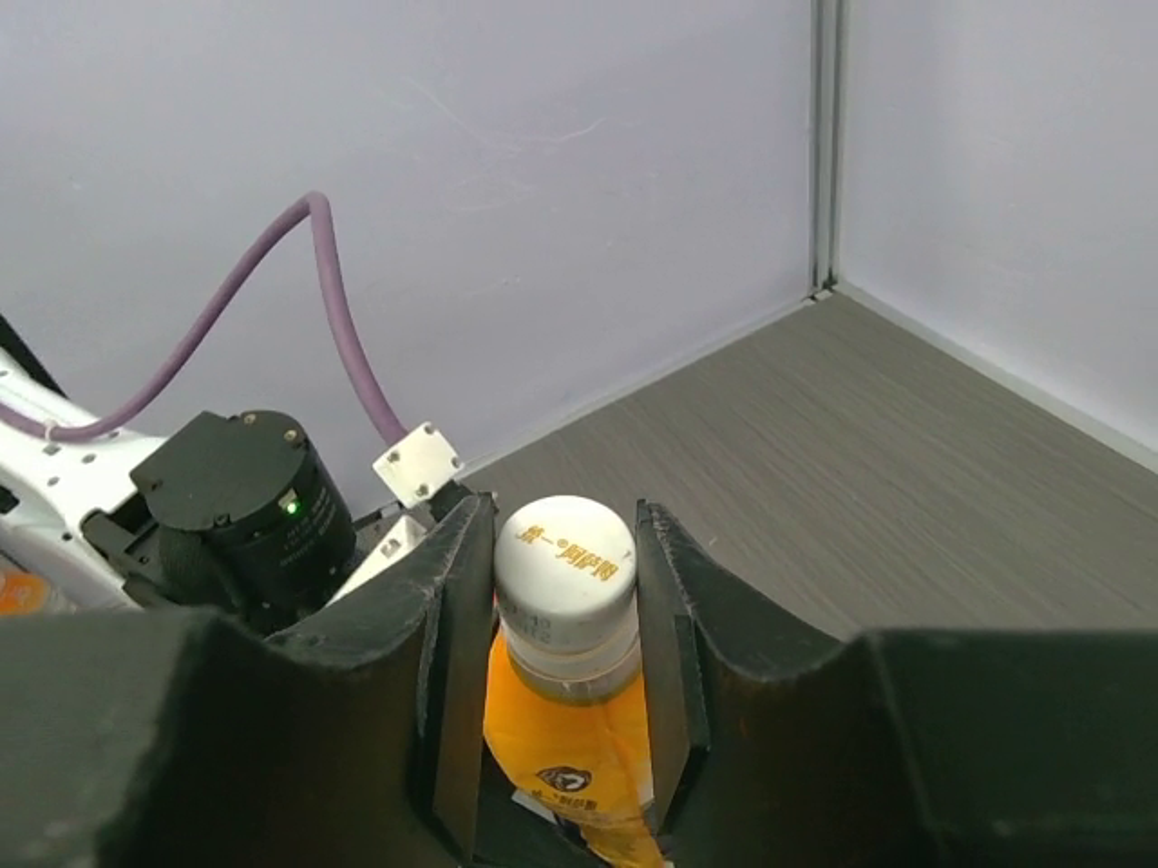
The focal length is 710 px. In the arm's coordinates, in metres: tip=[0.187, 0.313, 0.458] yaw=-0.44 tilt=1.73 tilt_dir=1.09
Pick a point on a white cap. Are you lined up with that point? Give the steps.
White cap: pixel (565, 550)
Where the gripper would land if lowered straight down: (568, 518)
Offset right in the image ~ 0.001 m
Offset up in the image ~ -0.015 m
Image right, in the arm's axes = (cos(yaw), sin(yaw)) = (cos(-0.44), sin(-0.44)) = (0.905, -0.426)
Image up, in the arm's axes = (-sin(yaw), cos(yaw)) = (0.426, 0.905)
Move = offset right * image right + offset up * image up = 0.001 * (0.905, -0.426) + (-0.015) * (0.426, 0.905) = (-0.005, -0.014) m
New position = tip + move = (0.187, 0.313) + (-0.005, -0.014) = (0.182, 0.299) m
Distance to move = sqrt((-0.005)**2 + (-0.014)**2) = 0.015 m
Lined up (within 0.02 m)? 0.015 < 0.02, so yes
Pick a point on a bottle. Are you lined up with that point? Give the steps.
Bottle: pixel (565, 722)
Where the gripper would land if lowered straight down: (568, 518)
Offset right in the image ~ -0.008 m
Offset up in the image ~ -0.025 m
Image right, in the arm's axes = (cos(yaw), sin(yaw)) = (cos(-0.44), sin(-0.44)) = (0.905, -0.426)
Image up, in the arm's axes = (-sin(yaw), cos(yaw)) = (0.426, 0.905)
Move = offset right * image right + offset up * image up = -0.008 * (0.905, -0.426) + (-0.025) * (0.426, 0.905) = (-0.018, -0.019) m
New position = tip + move = (0.187, 0.313) + (-0.018, -0.019) = (0.169, 0.294) m
Distance to move = sqrt((-0.018)**2 + (-0.019)**2) = 0.026 m
Lined up (within 0.02 m)? 0.026 >= 0.02, so no
